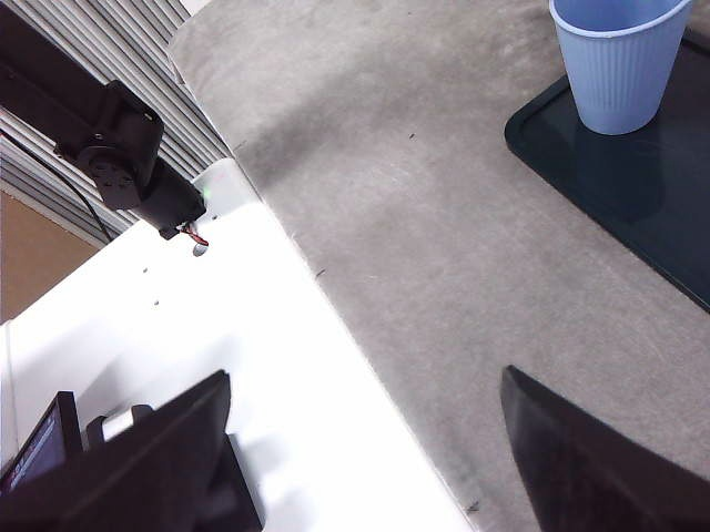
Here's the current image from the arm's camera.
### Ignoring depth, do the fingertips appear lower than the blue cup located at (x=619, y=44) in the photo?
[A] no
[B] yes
B

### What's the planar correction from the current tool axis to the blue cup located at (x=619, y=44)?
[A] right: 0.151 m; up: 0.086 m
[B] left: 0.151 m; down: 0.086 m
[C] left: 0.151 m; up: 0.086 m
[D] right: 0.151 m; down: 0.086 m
A

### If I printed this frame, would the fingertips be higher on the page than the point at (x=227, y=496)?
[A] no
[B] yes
B

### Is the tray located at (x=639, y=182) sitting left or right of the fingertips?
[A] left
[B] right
B

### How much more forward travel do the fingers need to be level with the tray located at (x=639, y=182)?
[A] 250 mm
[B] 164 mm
A

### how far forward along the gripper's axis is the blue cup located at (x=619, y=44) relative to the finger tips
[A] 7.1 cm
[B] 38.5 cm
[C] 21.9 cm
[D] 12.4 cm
C

